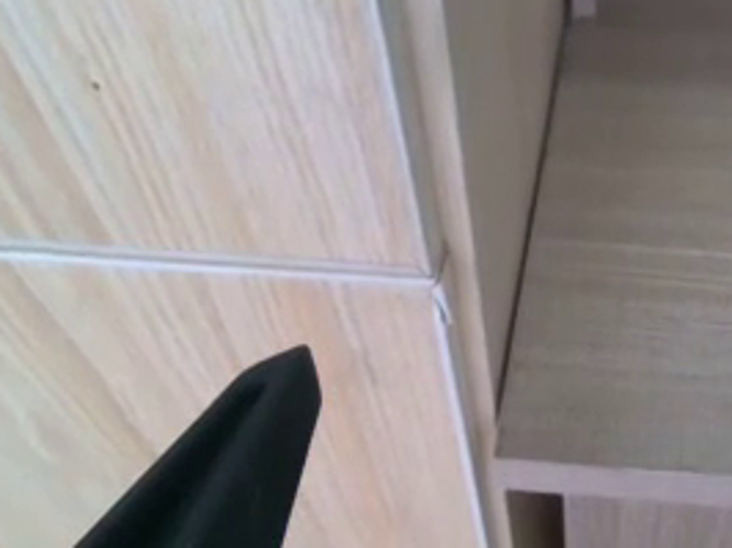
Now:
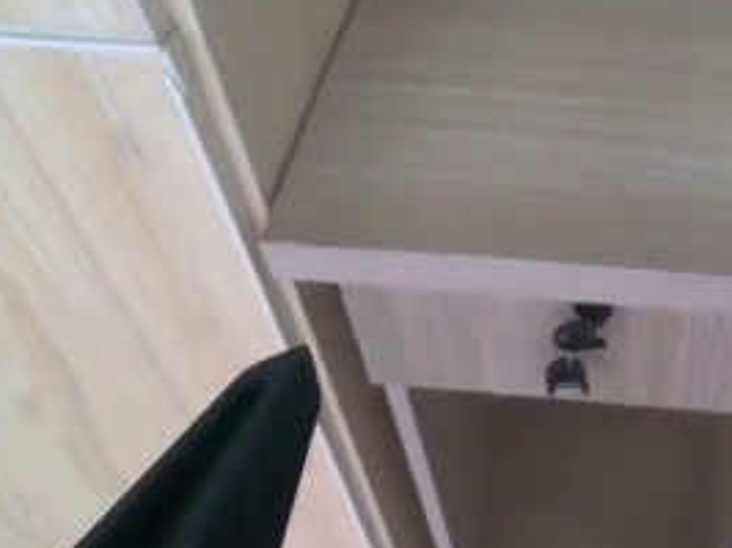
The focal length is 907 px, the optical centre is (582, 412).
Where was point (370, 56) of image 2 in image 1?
[578, 206]
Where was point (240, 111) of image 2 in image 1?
[486, 318]
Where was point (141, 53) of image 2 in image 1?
[409, 285]
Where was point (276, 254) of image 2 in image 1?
[506, 466]
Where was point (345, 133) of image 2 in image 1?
[568, 309]
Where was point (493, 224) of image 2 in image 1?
out of view
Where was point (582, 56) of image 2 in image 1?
out of view
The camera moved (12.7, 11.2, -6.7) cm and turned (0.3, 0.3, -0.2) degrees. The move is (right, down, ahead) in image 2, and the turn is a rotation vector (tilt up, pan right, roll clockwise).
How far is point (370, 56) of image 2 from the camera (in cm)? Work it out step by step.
Match in image 1: (578, 206)
Lens distortion: small
Without the rotation = (578, 206) rotated by (-0.3, -0.3, 0.2) degrees = (574, 211)
Shift in x = 574 - 370 = 204 px
Pixels from centre = 574 - 582 = -8 px
Depth = (focal length * move right - pixels from centre * move ahead) / shift = (907 * 12.7 - (-8) * (-6.7)) / 204 = (11518.9 - 53.6) / 204 = 11465.3 / 204 = 56.2 cm
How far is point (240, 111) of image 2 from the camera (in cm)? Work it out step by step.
Match in image 1: (486, 318)
Lens distortion: small
Without the rotation = (486, 318) rotated by (-0.3, -0.3, 0.2) degrees = (482, 322)
Shift in x = 482 - 240 = 242 px
Pixels from centre = 482 - 582 = -100 px
Depth = (focal length * move right - pixels from centre * move ahead) / shift = (907 * 12.7 - (-100) * (-6.7)) / 242 = (11518.9 - 670) / 242 = 10848.9 / 242 = 44.8 cm
